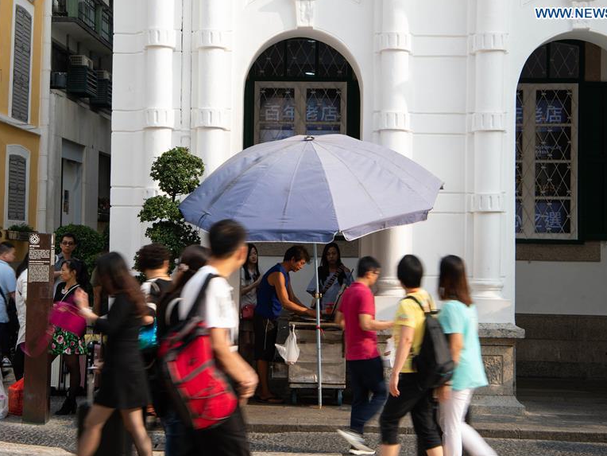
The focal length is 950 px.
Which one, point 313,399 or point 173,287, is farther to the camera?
point 313,399

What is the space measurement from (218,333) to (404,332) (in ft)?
6.51

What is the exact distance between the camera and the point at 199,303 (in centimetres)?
500

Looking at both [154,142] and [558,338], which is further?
[558,338]

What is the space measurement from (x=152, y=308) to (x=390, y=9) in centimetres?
555

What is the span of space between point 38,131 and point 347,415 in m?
16.6

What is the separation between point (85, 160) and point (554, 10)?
18.7 metres

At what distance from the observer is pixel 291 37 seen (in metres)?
12.1

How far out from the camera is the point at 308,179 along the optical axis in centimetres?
935

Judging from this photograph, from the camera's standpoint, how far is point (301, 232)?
8.93 m

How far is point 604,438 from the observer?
9.39 metres

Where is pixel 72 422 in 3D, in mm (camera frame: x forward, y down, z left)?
(9576, 1955, 2318)

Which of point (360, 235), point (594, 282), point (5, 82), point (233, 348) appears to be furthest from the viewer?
point (5, 82)

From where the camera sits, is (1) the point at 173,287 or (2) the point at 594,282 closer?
(1) the point at 173,287

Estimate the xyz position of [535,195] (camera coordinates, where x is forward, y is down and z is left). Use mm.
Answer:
(13718, -468, -3327)

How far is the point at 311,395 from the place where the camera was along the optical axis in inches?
426

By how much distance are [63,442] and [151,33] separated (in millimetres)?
4779

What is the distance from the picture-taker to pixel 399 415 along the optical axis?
6.58 meters

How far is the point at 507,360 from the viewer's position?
1053cm

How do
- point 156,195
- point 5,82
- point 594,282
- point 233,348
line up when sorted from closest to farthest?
1. point 233,348
2. point 156,195
3. point 594,282
4. point 5,82

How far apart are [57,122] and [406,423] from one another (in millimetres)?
17882

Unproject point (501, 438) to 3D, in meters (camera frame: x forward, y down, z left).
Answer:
(9.53, 2.10, -1.98)

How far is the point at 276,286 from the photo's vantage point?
10177mm
